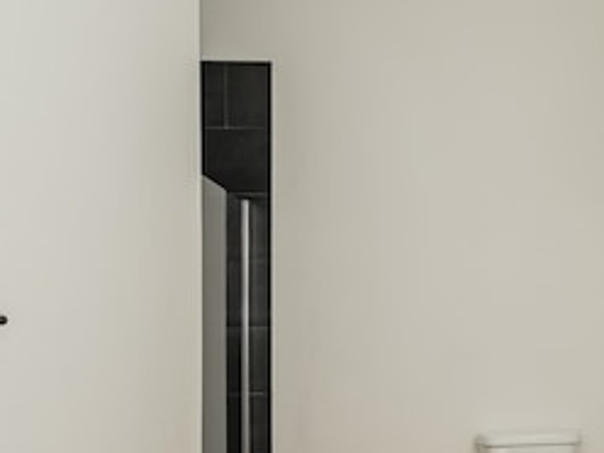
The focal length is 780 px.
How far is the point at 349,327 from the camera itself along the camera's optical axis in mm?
3337

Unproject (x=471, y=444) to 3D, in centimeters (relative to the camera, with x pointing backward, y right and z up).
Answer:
(-317, 71, -92)

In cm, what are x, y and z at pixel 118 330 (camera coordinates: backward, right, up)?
(-201, -43, -26)

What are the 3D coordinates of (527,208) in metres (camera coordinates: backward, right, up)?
(-3.27, 0.96, 0.09)

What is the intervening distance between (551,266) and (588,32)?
1.01m

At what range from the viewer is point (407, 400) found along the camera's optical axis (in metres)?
3.25

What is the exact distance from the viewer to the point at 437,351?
10.7ft

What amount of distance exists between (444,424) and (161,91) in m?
1.75

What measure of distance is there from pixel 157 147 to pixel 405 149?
1.38 m

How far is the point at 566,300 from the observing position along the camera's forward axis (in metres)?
3.18

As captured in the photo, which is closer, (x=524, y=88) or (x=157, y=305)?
(x=157, y=305)

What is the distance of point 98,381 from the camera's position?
6.25 ft

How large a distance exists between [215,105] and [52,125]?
1615 mm

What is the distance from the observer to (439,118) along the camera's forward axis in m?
3.40

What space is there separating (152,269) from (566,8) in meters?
2.17

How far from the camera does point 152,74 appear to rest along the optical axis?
2.30 meters

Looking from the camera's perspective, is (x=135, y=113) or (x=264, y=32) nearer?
(x=135, y=113)

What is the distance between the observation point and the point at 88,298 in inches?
74.3

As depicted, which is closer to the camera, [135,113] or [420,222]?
[135,113]

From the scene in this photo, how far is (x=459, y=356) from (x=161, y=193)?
151cm

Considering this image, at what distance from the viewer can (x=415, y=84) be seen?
3.44m
